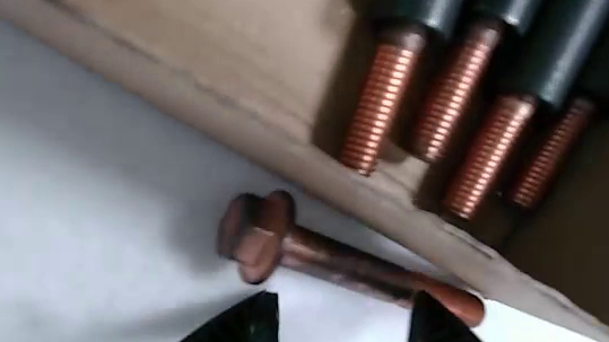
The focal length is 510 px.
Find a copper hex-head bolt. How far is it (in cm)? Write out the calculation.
Position in the image: (504, 125)
Edge pixels: (454, 215), (521, 96)
Apparent span = √((521 - 454)² + (215 - 96)²) = 137 px
True span ≈ 3.5 cm
Depth = focal length · true span / apparent span = 510 · 3.5 / 137 = 13.0 cm
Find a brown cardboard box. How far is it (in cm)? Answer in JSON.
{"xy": [251, 52], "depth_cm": 11.7}
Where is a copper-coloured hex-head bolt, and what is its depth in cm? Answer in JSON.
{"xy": [399, 49], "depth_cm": 12.1}
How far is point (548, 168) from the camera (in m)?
0.143
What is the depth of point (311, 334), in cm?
12.9
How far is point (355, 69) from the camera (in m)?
0.128
